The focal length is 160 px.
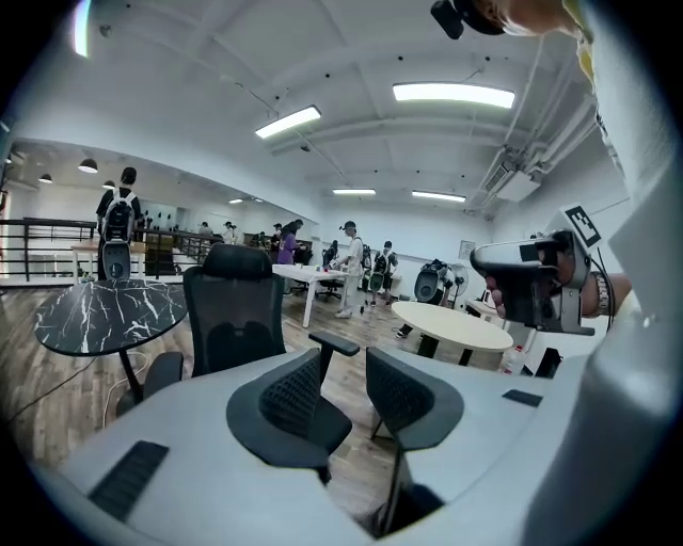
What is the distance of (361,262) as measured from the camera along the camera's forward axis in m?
2.96

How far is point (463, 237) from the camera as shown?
15.121ft

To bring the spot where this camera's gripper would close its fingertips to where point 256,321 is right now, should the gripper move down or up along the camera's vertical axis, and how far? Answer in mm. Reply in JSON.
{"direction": "down", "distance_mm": 243}

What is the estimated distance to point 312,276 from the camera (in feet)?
7.59

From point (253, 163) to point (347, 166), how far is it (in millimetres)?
2624

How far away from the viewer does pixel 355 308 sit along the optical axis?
150.74 inches

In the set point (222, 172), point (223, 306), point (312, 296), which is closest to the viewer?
point (223, 306)

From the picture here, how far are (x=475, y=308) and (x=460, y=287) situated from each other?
76.30 inches

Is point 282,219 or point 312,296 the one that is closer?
point 312,296

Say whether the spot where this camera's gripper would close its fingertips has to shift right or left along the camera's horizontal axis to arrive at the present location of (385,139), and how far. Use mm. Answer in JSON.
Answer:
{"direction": "right", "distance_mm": 971}

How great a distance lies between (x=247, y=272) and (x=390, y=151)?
4167mm

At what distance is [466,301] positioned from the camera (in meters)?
2.67

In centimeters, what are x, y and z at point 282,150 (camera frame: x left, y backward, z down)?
(163.1, -369.2, -324.3)

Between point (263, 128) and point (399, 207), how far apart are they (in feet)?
15.73

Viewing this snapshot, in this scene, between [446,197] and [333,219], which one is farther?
[333,219]

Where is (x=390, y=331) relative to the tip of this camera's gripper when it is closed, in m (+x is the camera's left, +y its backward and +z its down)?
(-0.872, -2.648, 1.088)

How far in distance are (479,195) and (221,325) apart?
19.101 feet

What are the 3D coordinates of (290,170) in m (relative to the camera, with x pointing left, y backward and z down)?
(1.619, -4.534, -3.147)

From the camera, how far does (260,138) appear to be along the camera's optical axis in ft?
10.79

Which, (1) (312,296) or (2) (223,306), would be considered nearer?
(2) (223,306)

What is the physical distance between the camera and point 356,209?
237.08 inches

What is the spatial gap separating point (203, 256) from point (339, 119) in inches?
203.72

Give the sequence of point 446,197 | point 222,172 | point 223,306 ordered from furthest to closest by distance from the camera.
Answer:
point 446,197 → point 222,172 → point 223,306

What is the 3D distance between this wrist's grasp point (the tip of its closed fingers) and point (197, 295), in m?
0.90

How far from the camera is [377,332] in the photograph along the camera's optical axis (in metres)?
2.66

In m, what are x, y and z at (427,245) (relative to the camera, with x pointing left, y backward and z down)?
(-2.929, -5.101, -0.785)

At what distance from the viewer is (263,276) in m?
0.90
